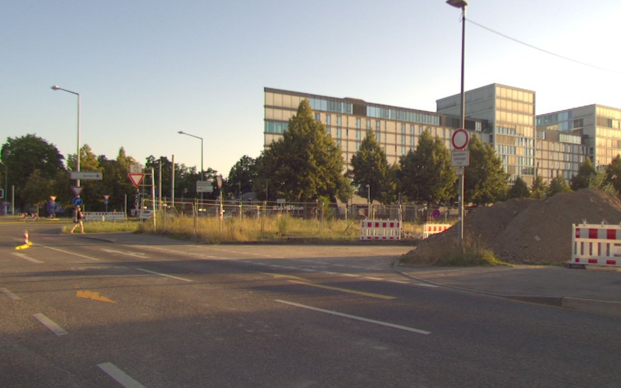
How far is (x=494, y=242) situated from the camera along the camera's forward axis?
15.5m

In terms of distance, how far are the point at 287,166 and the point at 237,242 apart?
123 ft

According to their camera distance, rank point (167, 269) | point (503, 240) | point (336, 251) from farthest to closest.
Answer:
point (336, 251), point (503, 240), point (167, 269)

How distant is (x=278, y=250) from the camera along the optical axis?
68.0 feet

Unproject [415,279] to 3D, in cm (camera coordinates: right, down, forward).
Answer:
(229, 181, 1047)

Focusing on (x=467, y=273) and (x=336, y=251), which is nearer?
(x=467, y=273)

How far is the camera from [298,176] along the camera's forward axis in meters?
55.5

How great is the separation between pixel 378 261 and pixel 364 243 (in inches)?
345

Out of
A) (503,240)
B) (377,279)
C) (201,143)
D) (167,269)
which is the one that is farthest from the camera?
(201,143)

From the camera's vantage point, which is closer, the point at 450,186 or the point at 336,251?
the point at 336,251

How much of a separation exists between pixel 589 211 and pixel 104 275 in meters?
14.1

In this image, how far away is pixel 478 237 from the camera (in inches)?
632

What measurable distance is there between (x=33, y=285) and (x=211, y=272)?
11.9 ft

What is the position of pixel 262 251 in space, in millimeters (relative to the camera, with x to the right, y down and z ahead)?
(-1891, 2284, 19951)

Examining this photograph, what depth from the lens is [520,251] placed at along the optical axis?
1441 cm

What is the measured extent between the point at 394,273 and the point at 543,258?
5.10m

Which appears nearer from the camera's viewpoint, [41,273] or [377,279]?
[377,279]

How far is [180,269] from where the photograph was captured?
501 inches

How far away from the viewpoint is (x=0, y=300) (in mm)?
7998

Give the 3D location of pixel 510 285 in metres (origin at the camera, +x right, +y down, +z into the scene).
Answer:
(3.84, 1.70, 9.03)

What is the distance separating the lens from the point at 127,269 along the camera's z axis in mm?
12537

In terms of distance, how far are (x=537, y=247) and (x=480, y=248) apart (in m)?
1.85

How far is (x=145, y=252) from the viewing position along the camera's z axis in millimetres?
18665
